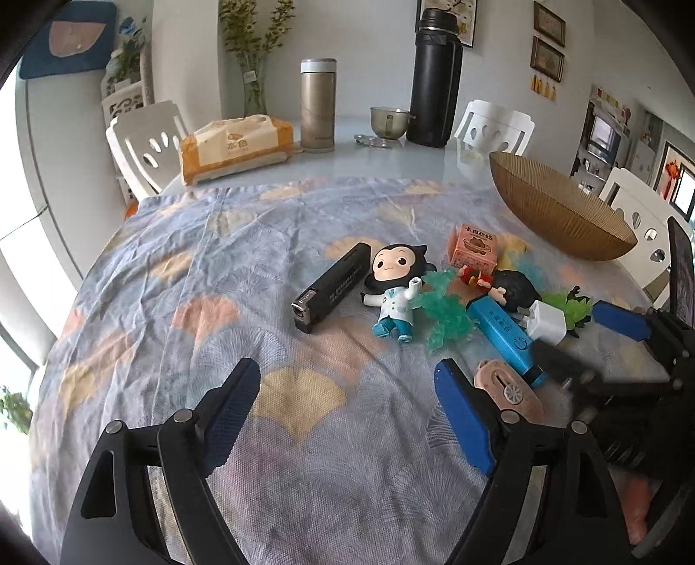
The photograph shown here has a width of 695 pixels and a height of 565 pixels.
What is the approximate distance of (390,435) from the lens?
123 millimetres

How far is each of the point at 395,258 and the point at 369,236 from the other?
0.281ft

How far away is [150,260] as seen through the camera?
0.706 feet

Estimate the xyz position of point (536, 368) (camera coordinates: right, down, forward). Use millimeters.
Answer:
(126, 51, 136)

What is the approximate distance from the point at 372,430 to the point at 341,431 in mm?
16

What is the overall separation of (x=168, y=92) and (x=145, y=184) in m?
0.436

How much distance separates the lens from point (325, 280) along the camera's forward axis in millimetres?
174

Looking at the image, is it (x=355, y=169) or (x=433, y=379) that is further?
(x=355, y=169)

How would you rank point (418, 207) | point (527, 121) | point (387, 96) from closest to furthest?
1. point (418, 207)
2. point (527, 121)
3. point (387, 96)

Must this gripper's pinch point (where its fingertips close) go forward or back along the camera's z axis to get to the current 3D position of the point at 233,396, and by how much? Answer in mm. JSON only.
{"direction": "back", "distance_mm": 46}

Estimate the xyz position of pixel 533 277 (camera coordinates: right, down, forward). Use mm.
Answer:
(170, -12, 197)

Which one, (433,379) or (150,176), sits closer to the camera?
(433,379)

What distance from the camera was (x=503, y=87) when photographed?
790mm

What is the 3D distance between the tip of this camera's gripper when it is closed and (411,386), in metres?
0.047

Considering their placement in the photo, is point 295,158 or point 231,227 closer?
point 231,227

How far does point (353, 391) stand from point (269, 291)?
97mm

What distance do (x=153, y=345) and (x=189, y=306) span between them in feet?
0.139

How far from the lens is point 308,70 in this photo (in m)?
0.358

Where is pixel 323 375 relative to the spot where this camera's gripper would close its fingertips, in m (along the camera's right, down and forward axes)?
(-0.011, 0.014, 0.018)

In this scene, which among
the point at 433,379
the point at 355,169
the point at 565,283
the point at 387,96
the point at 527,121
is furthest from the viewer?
the point at 387,96

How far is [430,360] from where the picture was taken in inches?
6.20

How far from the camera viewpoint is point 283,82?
72.4 centimetres

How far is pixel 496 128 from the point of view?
67.5 centimetres

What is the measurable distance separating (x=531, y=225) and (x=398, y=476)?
308 millimetres

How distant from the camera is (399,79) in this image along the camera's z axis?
775 mm

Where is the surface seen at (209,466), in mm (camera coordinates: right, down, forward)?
(-39, 51, 58)

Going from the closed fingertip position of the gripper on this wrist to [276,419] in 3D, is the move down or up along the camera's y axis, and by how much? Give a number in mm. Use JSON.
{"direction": "down", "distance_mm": 33}
